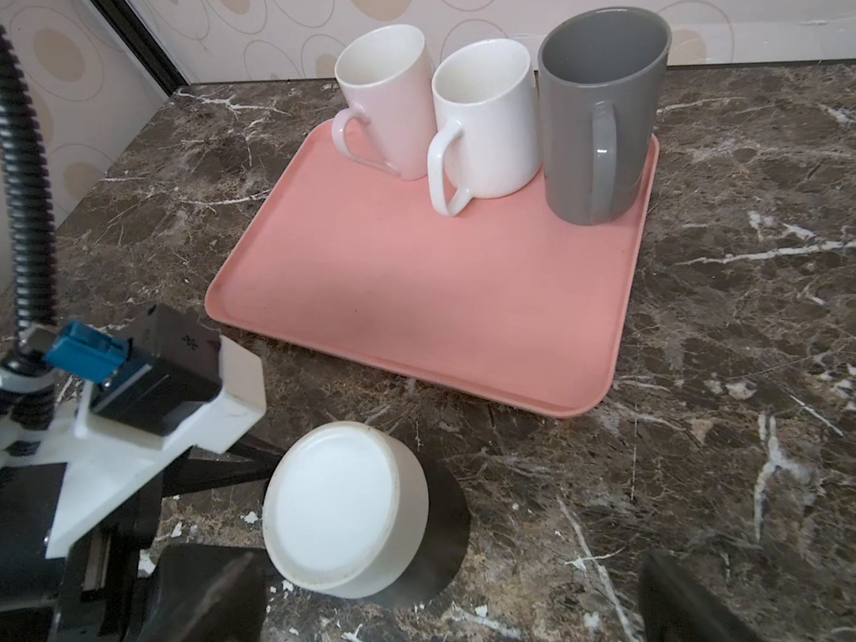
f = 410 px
(1) Suppose the image is mirrored across its horizontal midline. Is the grey mug located at (606, 51) then left or right of centre?
Solution: right
(2) Would turning the camera to the right make the grey mug located at (606, 51) drift toward the edge of the frame?
Solution: no
